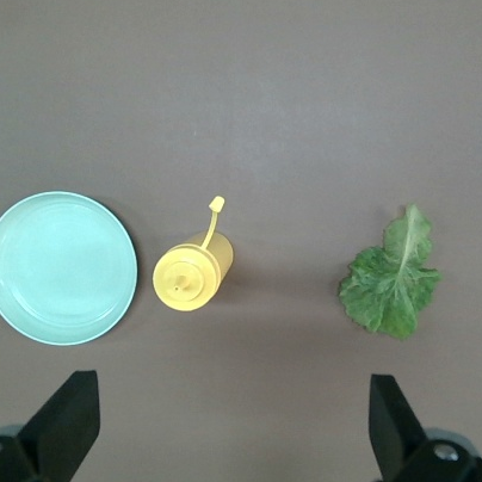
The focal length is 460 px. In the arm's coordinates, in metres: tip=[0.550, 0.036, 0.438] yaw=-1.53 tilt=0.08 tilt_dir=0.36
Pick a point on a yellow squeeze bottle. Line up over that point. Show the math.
Yellow squeeze bottle: pixel (190, 272)
Spot straight below the gripper: (266, 249)
Offset right in the picture: about -0.067 m
Offset up in the picture: about -0.002 m
Picture right, in the arm's axes = (cos(yaw), sin(yaw)) = (cos(-1.53), sin(-1.53)) = (0.041, -0.999)
Picture up, in the arm's axes = (-sin(yaw), cos(yaw)) = (0.999, 0.041)
Move = offset right * picture right + offset up * picture up = -0.067 * (0.041, -0.999) + (-0.002) * (0.999, 0.041) = (-0.005, 0.067) m
Goal = tip + move = (0.550, 0.036) + (-0.005, 0.067) = (0.545, 0.103) m
Distance to move = sqrt((-0.005)^2 + 0.067^2) = 0.067 m
Lined up before the move (within 0.02 m)? 0.067 >= 0.02, so no
